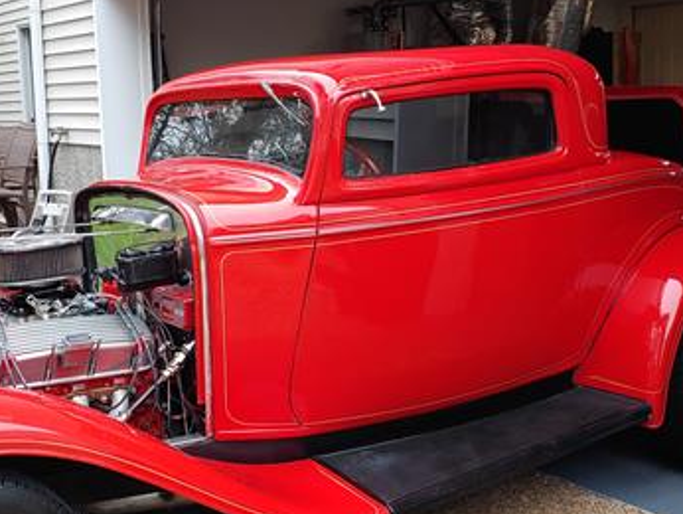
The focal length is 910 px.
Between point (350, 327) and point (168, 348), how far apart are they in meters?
0.63

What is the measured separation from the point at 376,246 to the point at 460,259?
14.3 inches

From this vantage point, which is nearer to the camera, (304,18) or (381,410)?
(381,410)

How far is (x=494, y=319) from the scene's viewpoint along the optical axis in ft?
11.3

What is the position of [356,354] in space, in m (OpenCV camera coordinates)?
(0.05, 0.33, 3.15)

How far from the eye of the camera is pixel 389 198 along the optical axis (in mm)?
3177

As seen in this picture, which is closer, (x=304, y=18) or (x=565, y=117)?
(x=565, y=117)

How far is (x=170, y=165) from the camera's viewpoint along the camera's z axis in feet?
12.7

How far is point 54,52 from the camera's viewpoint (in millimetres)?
8307

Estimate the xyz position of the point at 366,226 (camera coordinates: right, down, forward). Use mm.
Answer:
(81, -103, 3082)

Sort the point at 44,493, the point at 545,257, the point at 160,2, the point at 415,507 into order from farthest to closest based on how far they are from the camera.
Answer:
the point at 160,2 → the point at 545,257 → the point at 415,507 → the point at 44,493

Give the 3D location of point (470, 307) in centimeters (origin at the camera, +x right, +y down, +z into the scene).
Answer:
(46, 18, 336)

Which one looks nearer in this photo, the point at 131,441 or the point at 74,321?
the point at 131,441

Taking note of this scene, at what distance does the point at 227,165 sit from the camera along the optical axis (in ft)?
11.5

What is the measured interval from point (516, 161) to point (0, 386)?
2015mm

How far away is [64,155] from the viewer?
8.35m

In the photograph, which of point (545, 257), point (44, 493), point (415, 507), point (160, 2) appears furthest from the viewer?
point (160, 2)

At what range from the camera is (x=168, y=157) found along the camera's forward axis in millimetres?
4036

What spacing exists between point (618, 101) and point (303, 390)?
8.52 ft

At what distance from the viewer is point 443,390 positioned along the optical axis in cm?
340

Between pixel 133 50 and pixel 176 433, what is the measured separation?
5.11 meters

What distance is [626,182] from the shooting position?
3808 mm

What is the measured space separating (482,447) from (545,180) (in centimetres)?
103
